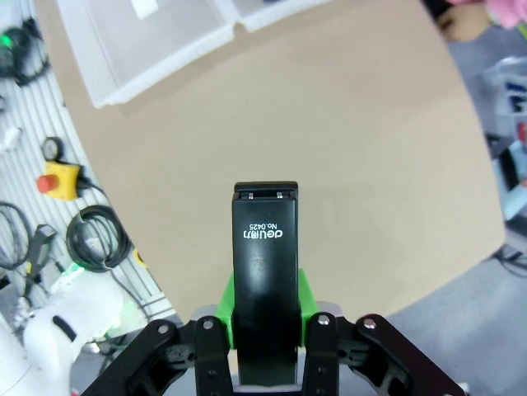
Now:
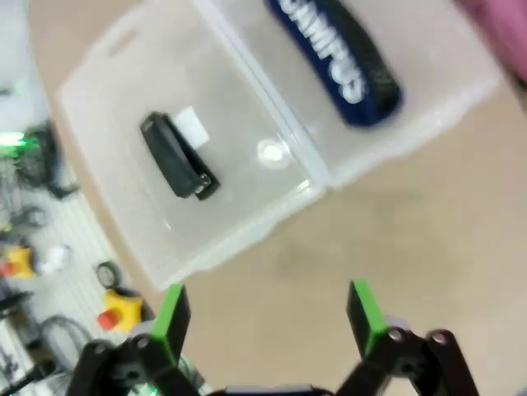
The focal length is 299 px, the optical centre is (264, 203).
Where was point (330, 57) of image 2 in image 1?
out of view
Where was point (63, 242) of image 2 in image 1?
[17, 125]
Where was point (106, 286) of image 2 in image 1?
[48, 160]
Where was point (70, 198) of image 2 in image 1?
[30, 84]
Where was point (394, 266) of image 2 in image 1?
[293, 111]
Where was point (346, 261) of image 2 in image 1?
[252, 103]
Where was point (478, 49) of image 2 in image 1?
out of view
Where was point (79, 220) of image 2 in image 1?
[35, 102]
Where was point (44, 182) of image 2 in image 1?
[11, 72]
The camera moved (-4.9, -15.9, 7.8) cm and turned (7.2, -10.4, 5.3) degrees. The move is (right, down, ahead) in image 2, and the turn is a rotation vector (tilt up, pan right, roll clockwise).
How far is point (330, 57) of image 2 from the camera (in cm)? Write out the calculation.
Same point in image 1: out of view, so can't triangulate
Estimated depth: about 28.8 cm
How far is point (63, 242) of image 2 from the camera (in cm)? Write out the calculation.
Same point in image 1: (17, 125)
Lens distortion: too large to triangulate
Estimated depth: about 59.9 cm
